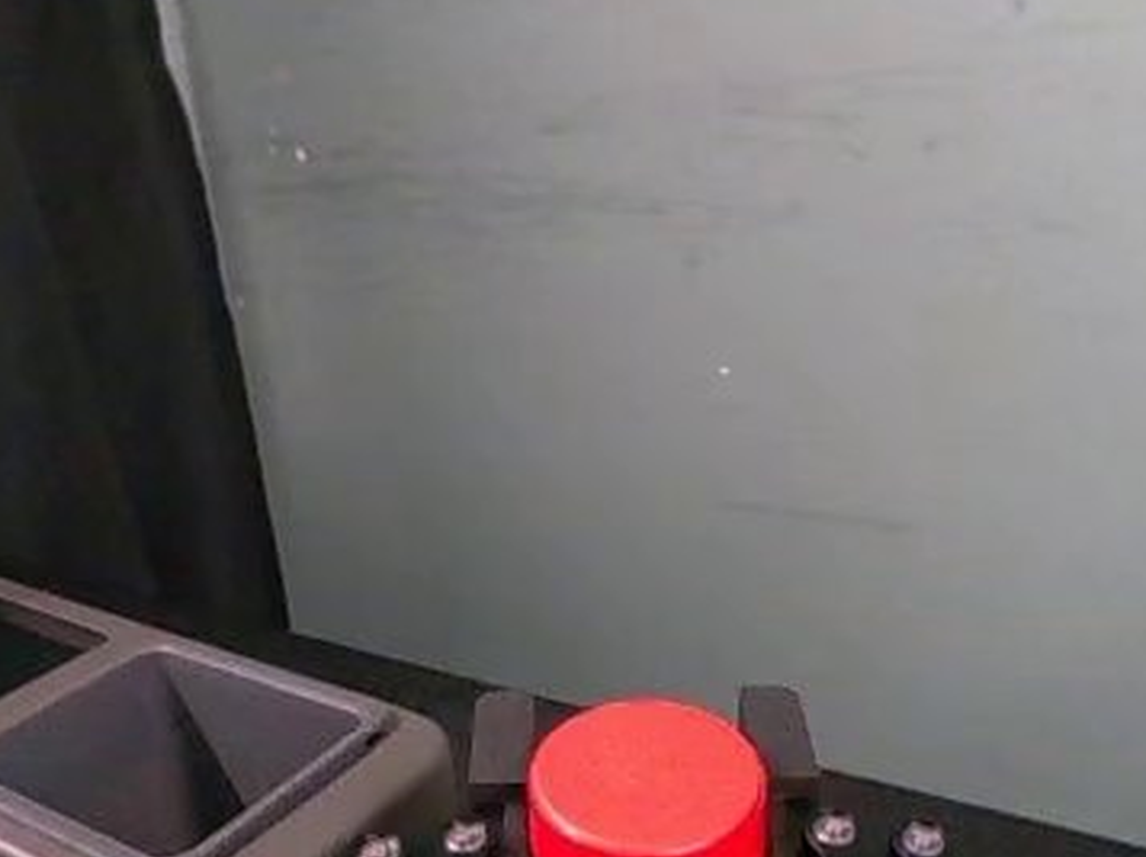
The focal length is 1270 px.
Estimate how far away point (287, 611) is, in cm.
103.6
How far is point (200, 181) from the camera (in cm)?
94.4
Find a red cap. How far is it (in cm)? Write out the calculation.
Location: (650, 791)
Edges: (531, 847), (762, 847)
Span in pixels = 762 − 531 = 231 px
True span ≈ 2.4 cm
Distance = focal length × true span / span in pixels = 1270 × 2.4 / 231 = 13.2 cm
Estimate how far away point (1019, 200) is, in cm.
65.4
